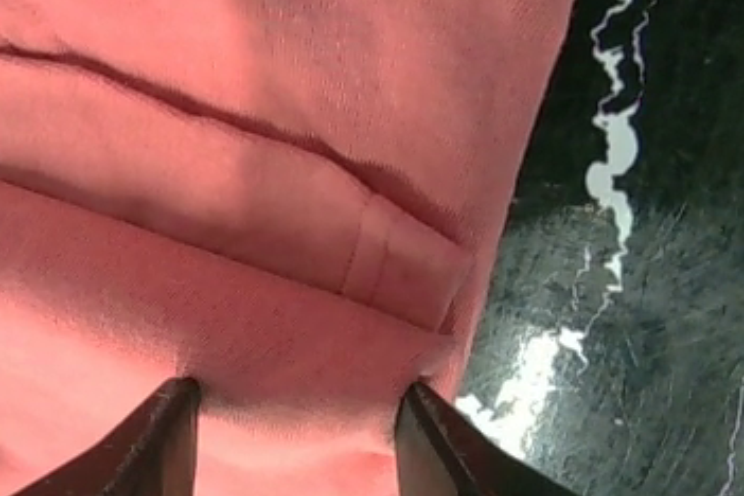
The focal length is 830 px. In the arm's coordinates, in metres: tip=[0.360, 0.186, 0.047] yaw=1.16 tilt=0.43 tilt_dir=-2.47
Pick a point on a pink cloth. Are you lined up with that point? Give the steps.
Pink cloth: pixel (47, 94)
Where the gripper would land: (295, 393)
Offset right in the image ≈ -0.058 m
Offset up in the image ≈ 0.040 m
Image right, in the arm's axes = (cos(yaw), sin(yaw)) = (cos(1.16), sin(1.16)) = (0.399, 0.917)
Image up, in the arm's axes = (-sin(yaw), cos(yaw)) = (-0.917, 0.399)
Move = offset right × image right + offset up × image up = -0.058 × (0.399, 0.917) + 0.040 × (-0.917, 0.399) = (-0.060, -0.037) m
New position = tip + move = (0.360, 0.186) + (-0.060, -0.037) = (0.300, 0.149) m
Distance to move = √((-0.060)² + (-0.037)²) = 0.070 m
Lined up (within 0.02 m)? 0.070 ≥ 0.02, so no
